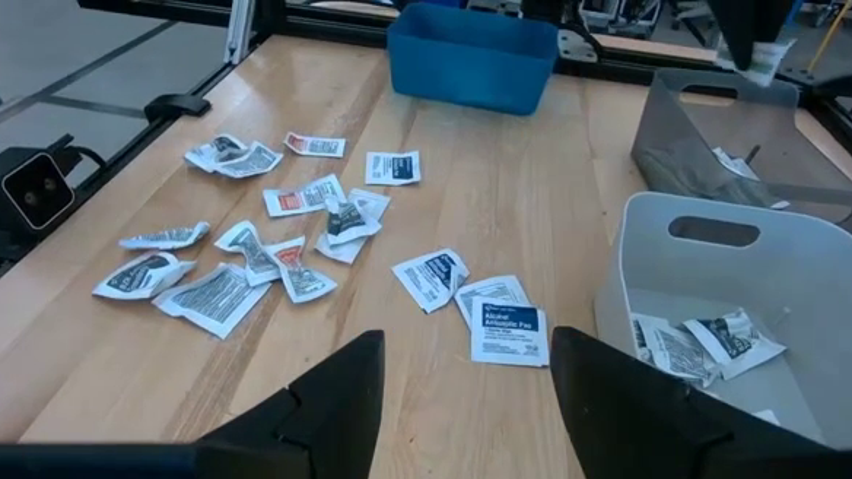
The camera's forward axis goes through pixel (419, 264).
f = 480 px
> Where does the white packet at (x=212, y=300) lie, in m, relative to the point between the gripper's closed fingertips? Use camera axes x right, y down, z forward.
[-0.147, 0.006, 0.197]
